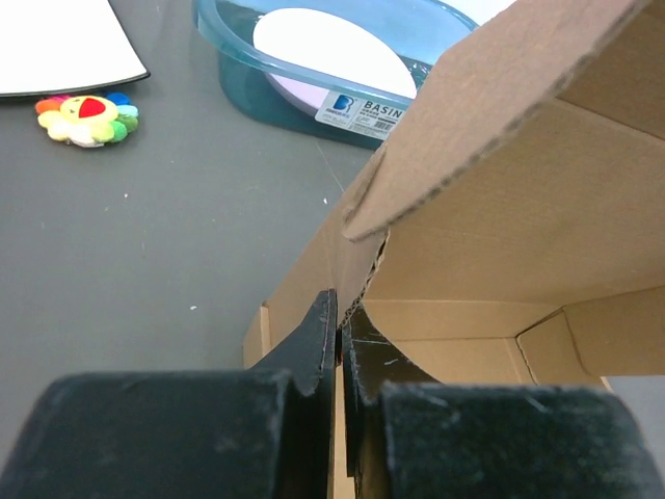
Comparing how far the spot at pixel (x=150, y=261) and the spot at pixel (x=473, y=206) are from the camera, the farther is the spot at pixel (x=150, y=261).
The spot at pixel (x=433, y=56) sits 58 centimeters from the camera.
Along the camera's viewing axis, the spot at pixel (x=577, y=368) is 32 centimeters out.
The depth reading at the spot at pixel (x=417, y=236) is 19 centimeters.
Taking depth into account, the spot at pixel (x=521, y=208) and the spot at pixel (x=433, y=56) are 48 centimeters apart.
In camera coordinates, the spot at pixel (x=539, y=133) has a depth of 14 centimeters.
